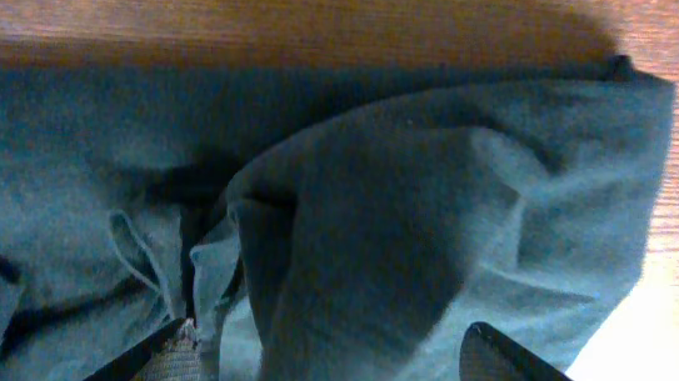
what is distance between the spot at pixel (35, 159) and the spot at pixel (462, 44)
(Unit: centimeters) 15.7 centimeters
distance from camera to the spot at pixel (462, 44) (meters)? 0.145 meters
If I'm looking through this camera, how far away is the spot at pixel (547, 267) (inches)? 6.4 inches
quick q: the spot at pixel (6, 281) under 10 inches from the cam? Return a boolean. true
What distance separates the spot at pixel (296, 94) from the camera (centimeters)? 14.4 centimeters
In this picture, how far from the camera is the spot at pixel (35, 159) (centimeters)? 14.0 centimeters
